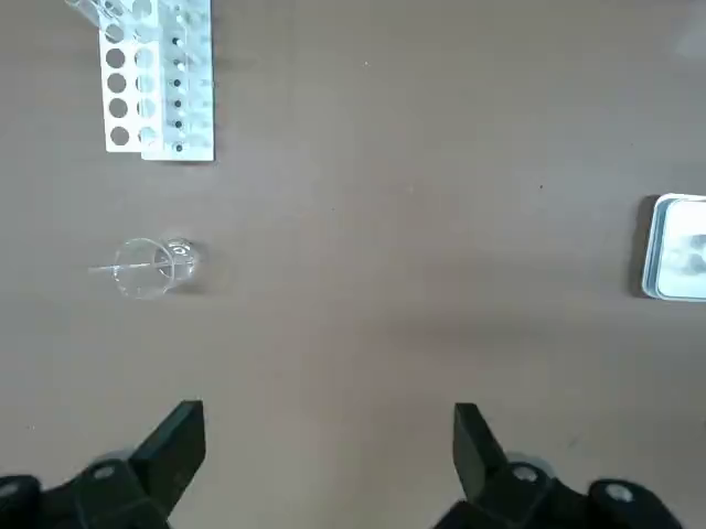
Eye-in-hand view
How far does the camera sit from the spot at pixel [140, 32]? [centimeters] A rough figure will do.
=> Approximately 51 cm
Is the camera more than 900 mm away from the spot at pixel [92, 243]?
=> No
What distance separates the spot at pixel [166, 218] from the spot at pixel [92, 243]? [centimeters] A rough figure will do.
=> Approximately 12 cm
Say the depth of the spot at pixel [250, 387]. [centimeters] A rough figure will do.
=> Approximately 65 cm
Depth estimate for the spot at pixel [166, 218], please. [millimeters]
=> Approximately 621 mm
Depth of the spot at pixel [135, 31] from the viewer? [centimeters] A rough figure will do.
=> Approximately 51 cm
